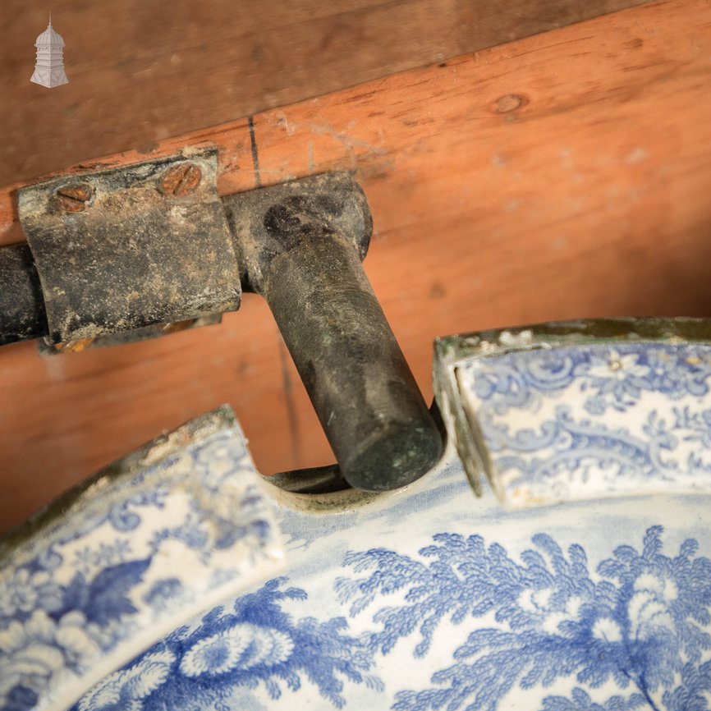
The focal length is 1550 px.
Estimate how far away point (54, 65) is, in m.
0.346
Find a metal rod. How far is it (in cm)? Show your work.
Pixel: (335, 324)
Endpoints: (278, 186), (404, 484)
Apparent size = √((404 − 278)² + (484 − 186)²) = 324 px
True size ≈ 6.9 cm
Depth = focal length × true size ÷ apparent size = 1550 × 6.9 ÷ 324 = 33.0 cm
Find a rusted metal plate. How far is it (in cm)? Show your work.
Pixel: (131, 248)
Endpoints: (36, 264), (228, 230)
Apparent size = √((228 − 36)² + (264 − 230)²) = 195 px
True size ≈ 4.3 cm
Depth = focal length × true size ÷ apparent size = 1550 × 4.3 ÷ 195 = 34.2 cm
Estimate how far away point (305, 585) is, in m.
0.347
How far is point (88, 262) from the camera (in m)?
0.339
